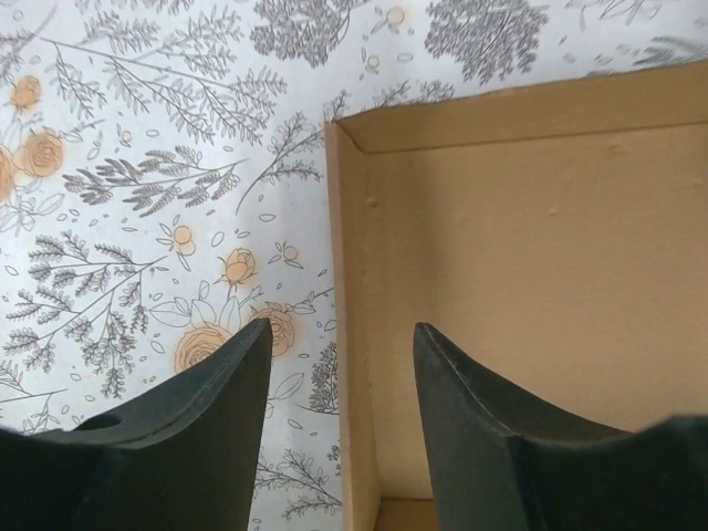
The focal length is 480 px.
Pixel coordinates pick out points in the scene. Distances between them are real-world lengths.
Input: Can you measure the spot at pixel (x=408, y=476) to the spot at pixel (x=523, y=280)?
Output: about 11.5 cm
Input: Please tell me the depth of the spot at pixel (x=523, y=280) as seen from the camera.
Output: about 23.5 cm
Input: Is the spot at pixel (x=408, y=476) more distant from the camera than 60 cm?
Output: nope
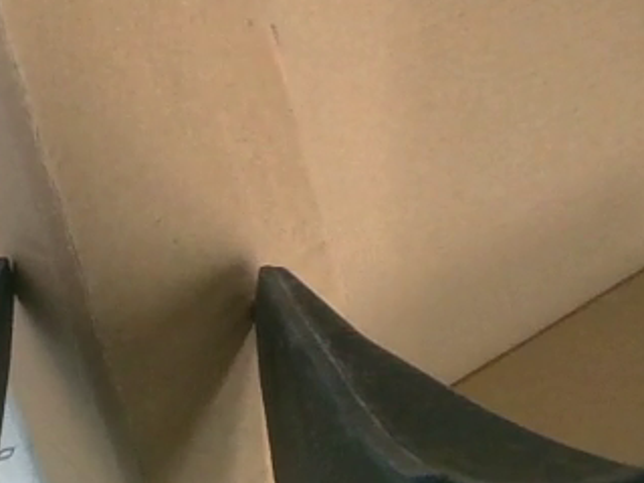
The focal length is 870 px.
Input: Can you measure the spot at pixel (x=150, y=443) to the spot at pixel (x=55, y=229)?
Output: about 3.6 cm
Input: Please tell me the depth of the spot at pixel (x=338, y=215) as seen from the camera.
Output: about 22.3 cm
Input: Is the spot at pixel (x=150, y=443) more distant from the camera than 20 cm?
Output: nope
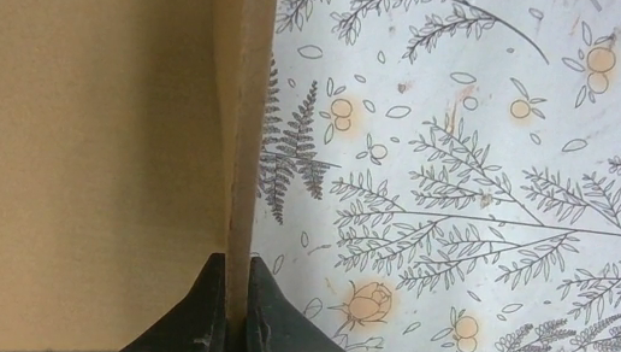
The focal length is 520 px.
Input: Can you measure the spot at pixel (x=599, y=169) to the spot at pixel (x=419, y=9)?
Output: about 10.7 cm
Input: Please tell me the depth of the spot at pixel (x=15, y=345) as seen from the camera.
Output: about 15.6 cm
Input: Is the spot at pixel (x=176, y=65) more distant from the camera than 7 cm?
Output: yep
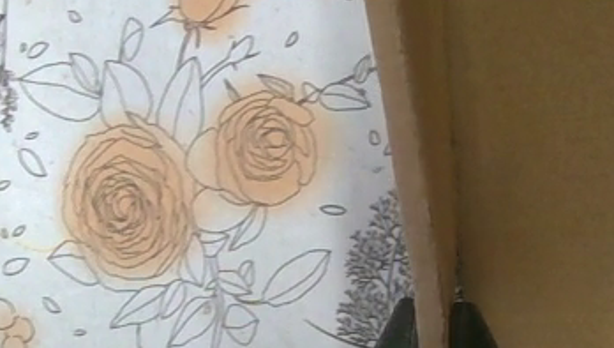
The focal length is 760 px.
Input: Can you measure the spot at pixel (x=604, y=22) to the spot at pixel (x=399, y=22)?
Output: about 4.0 cm
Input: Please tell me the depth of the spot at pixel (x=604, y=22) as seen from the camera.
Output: about 13.7 cm
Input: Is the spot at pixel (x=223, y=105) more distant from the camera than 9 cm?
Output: yep
